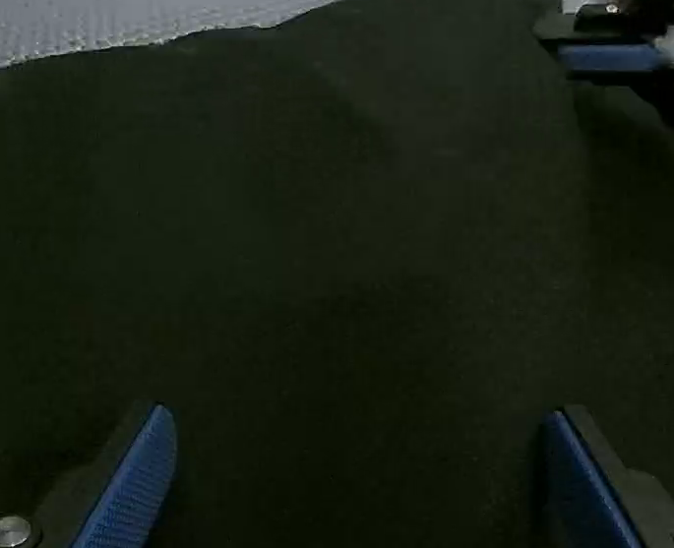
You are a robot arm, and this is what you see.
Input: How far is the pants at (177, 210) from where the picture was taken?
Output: around 0.154 meters
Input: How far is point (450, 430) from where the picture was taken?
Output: around 0.136 meters
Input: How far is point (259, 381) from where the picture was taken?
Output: around 0.135 meters
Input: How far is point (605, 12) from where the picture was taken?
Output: around 0.226 meters
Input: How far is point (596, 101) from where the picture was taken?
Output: around 0.243 meters
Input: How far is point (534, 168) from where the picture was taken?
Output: around 0.200 meters
